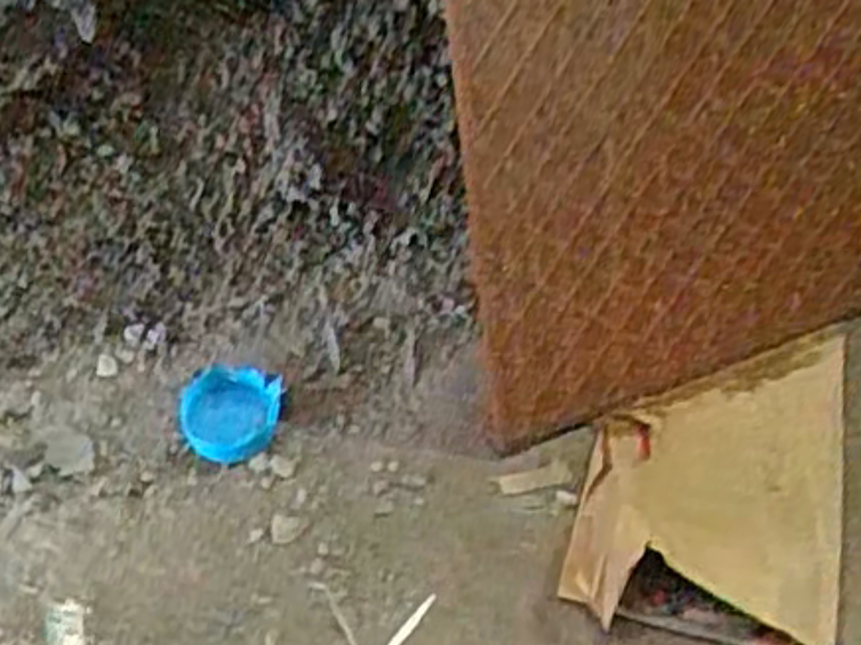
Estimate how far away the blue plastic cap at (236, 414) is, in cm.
72.0
